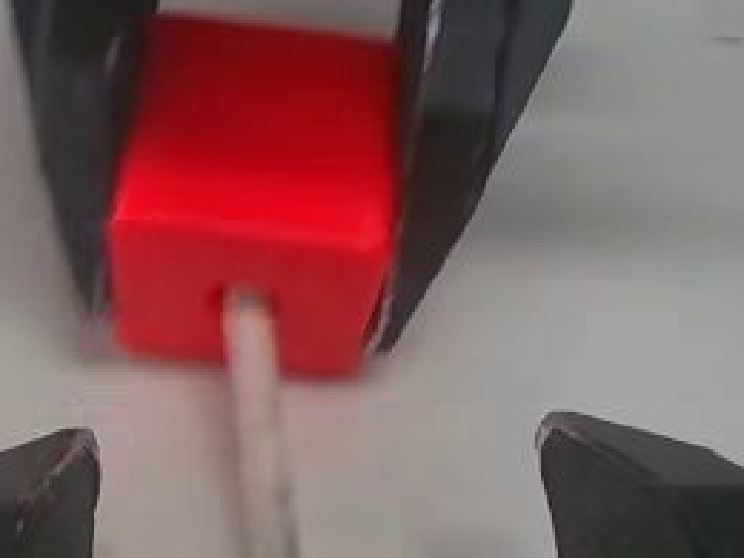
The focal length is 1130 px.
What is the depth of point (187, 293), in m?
0.126
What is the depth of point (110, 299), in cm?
13.3
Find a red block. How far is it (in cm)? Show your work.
Pixel: (261, 158)
Opposite edges: (117, 178), (393, 212)
Size in the image = √((393 - 117)² + (212 - 178)²) = 278 px
Actual size ≈ 3.0 cm
Depth = focal length · actual size / size in the image = 1130 · 3.0 / 278 = 12.2 cm
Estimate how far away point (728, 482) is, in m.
0.076
